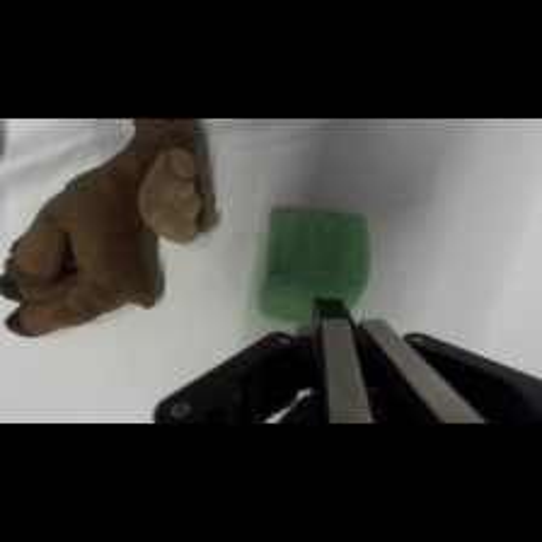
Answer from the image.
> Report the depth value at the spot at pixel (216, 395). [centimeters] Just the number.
8.4
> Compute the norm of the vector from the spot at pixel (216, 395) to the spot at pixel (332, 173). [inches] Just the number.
8.1
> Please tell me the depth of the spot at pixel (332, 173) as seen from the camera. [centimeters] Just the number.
24.0
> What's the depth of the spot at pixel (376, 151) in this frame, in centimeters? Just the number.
23.7
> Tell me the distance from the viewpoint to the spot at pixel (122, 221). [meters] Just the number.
0.203
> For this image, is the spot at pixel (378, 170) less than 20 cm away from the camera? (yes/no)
no
